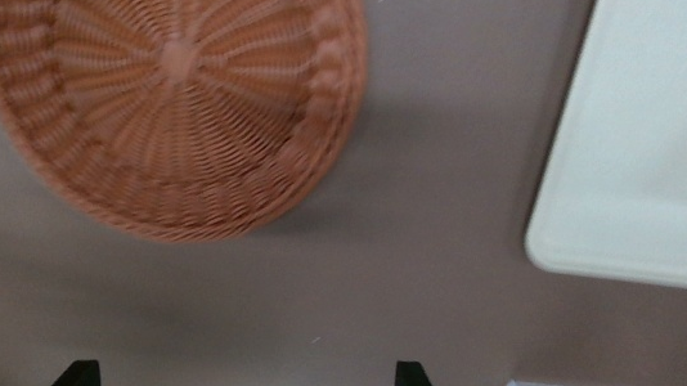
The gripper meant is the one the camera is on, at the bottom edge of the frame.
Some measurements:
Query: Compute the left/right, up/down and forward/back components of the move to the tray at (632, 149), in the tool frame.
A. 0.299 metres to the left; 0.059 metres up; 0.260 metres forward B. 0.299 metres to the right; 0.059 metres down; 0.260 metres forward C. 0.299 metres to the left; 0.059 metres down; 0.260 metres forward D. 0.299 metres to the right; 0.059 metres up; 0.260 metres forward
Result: D
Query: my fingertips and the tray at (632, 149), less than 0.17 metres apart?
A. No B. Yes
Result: A
